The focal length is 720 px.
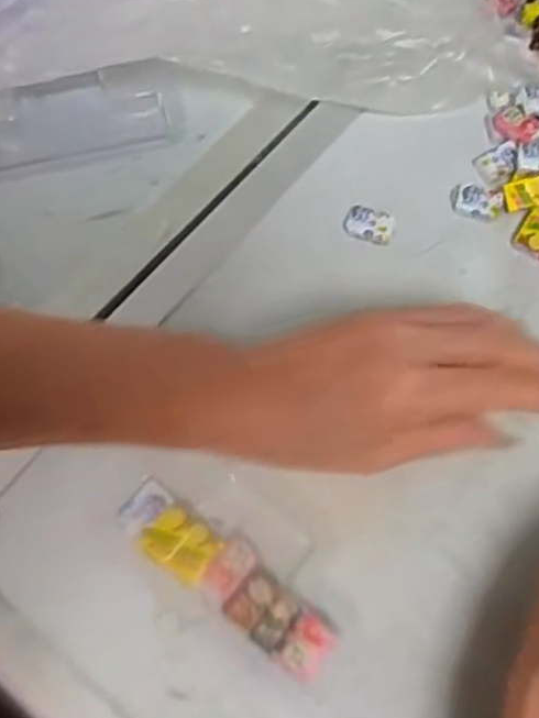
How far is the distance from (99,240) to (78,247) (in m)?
0.013

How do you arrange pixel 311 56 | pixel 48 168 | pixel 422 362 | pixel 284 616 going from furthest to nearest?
pixel 48 168 → pixel 311 56 → pixel 284 616 → pixel 422 362

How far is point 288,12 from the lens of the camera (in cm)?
42.6

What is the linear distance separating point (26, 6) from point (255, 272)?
0.216m

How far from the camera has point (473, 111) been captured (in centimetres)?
43.3

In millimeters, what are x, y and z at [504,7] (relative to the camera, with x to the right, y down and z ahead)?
(151, -227, 450)

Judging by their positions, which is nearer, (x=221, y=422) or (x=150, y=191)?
(x=221, y=422)

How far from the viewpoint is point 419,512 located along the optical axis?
35.4 cm

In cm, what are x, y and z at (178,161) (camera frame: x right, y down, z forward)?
(-5.3, -12.0, 45.0)

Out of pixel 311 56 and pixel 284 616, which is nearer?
pixel 284 616

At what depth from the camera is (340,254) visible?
0.412 m

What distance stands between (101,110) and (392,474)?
0.952 feet

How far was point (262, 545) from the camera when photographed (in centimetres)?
35.6

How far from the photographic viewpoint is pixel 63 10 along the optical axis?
44.7 centimetres

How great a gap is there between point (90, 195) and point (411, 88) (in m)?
0.201

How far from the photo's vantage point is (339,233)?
0.412 metres

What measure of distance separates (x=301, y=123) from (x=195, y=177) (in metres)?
0.072

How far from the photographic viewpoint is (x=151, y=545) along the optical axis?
0.356m

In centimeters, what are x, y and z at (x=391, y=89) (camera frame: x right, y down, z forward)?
(7.3, -16.0, 42.3)

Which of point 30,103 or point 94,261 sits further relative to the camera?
point 30,103

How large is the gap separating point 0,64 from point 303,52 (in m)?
0.172

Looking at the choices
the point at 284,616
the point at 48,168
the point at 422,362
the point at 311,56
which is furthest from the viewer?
the point at 48,168

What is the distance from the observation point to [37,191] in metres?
0.453
